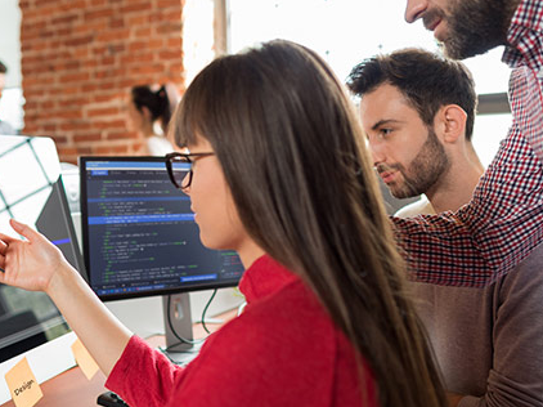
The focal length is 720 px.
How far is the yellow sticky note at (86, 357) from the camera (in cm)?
130.2
